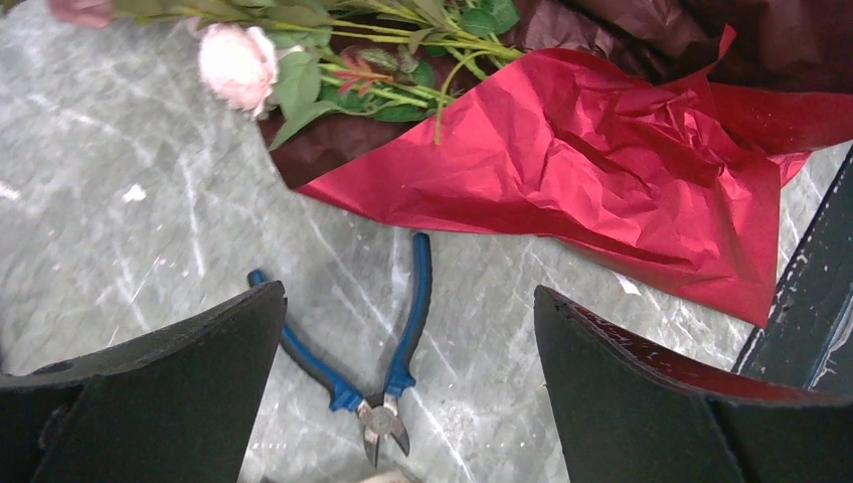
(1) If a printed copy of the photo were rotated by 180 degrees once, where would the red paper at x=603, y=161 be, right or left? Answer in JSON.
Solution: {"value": "left"}
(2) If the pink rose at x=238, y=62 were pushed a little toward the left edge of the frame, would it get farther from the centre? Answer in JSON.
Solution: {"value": "yes"}
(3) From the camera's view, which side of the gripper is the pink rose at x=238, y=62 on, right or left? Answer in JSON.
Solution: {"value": "left"}
